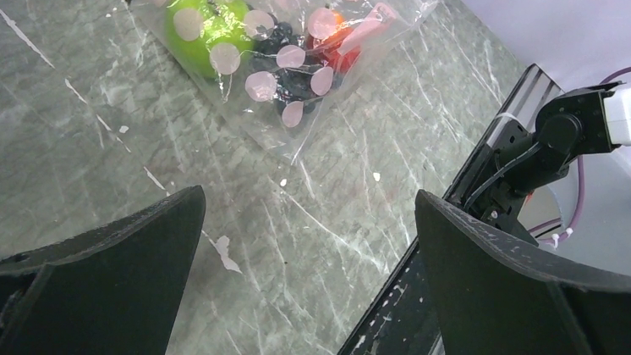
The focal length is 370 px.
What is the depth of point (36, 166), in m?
0.263
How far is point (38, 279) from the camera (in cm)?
6.3
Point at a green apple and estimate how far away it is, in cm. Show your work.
Position in the image: (206, 24)
Endpoints: (166, 35), (244, 25)
Span in the image = sqrt((244 - 166)^2 + (35 - 25)^2) = 79 px
Real span ≈ 6.5 cm
Depth = focal length * real span / span in the image = 370 * 6.5 / 79 = 30.4 cm
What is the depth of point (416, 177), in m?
0.415
